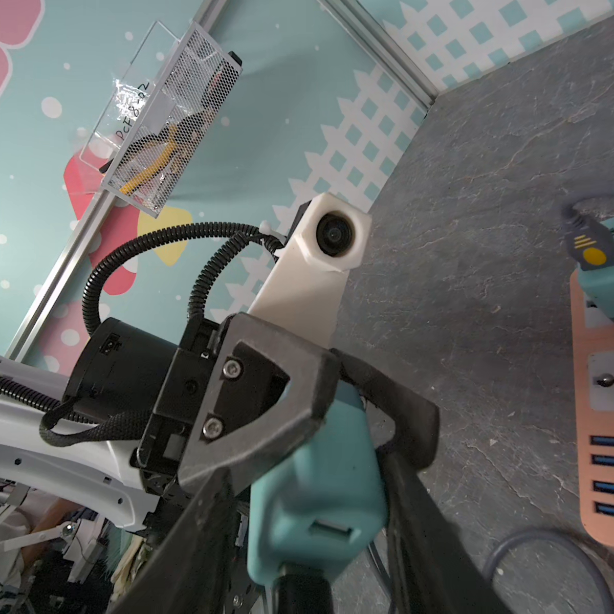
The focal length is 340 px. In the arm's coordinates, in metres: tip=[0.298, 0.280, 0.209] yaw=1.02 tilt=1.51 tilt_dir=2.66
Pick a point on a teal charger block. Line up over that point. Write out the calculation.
Teal charger block: pixel (317, 500)
Spot straight below the gripper: (306, 493)
Error right in the image ~ 0.011 m
Error up in the image ~ -0.008 m
Image right, in the arm's axes = (cos(yaw), sin(yaw)) = (cos(1.02), sin(1.02)) = (0.523, 0.852)
Image up, in the arm's axes = (-sin(yaw), cos(yaw)) = (-0.852, 0.523)
Move = error right * image right + error up * image up = 0.011 * (0.523, 0.852) + (-0.008) * (-0.852, 0.523) = (0.013, 0.005) m
New position = tip + move = (0.298, 0.280) + (0.013, 0.005) = (0.311, 0.285) m
Distance to move = sqrt(0.013**2 + 0.005**2) = 0.014 m
Lined up before moving (within 0.02 m)? 0.014 < 0.02, so yes
